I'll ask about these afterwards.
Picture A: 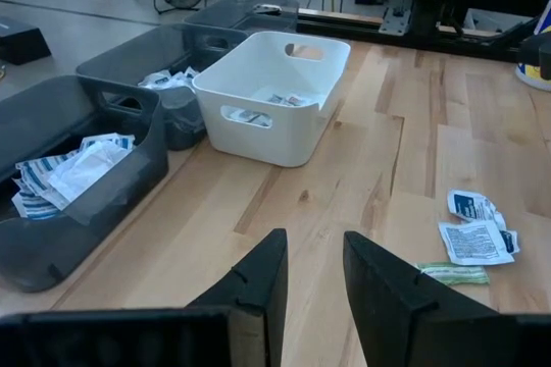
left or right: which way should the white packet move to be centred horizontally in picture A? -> left
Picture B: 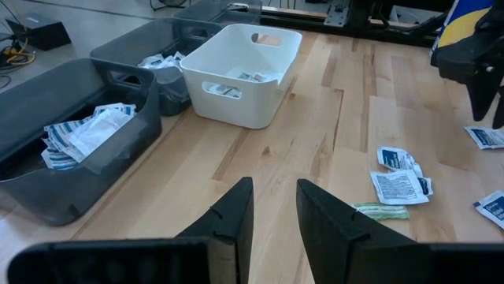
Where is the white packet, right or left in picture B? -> right
